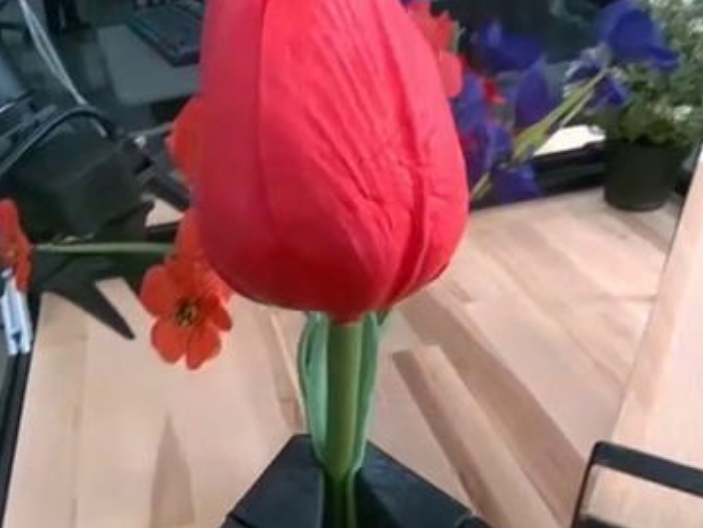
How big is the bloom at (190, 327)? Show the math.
Physical size ≈ 3.6 cm
Opposite edges: (171, 258), (201, 366)
Apparent size = √((201 − 171)² + (366 − 258)²) = 112 px
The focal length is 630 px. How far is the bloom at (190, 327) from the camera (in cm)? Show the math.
Depth = focal length × physical size ÷ apparent size = 630 × 3.6 ÷ 112 = 20.2 cm
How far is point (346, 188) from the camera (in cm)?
7.9
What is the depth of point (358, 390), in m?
0.093
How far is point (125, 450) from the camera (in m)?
0.483
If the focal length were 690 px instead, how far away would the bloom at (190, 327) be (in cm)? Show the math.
Depth = focal length × physical size ÷ apparent size = 690 × 3.6 ÷ 112 = 22.2 cm
